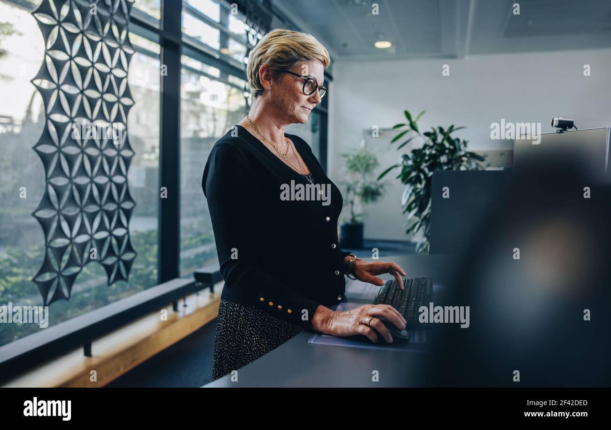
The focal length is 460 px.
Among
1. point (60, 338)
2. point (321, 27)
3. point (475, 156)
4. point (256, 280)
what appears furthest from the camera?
point (321, 27)

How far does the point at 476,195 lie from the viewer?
2229mm

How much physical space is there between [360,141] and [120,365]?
6.08 meters

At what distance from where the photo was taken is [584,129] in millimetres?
1163

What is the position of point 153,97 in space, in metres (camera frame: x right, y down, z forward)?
(-1.06, -0.82, 3.18)

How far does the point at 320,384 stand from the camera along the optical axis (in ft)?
2.60

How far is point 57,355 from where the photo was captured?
2.22 m

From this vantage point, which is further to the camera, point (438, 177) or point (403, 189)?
point (403, 189)

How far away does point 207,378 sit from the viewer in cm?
269

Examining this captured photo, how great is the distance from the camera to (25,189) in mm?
2184

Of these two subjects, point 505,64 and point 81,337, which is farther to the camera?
point 505,64

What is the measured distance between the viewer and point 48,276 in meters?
2.23

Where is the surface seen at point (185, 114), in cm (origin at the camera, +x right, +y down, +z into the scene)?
(-96, -81, 368)

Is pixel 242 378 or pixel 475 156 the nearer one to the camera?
pixel 242 378

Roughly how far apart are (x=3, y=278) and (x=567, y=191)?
2.27 metres

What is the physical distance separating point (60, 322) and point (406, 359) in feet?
7.08

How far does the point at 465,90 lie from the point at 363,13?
2.77 m

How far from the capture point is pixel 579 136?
3.78ft

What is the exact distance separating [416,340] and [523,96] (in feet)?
23.6

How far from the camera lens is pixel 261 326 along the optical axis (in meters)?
1.13

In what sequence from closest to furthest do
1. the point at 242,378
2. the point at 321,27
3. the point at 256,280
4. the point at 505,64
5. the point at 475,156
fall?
the point at 242,378 < the point at 256,280 < the point at 475,156 < the point at 321,27 < the point at 505,64

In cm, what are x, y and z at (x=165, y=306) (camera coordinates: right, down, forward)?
(-99, 65, 325)

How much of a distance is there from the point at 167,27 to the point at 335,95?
503 cm
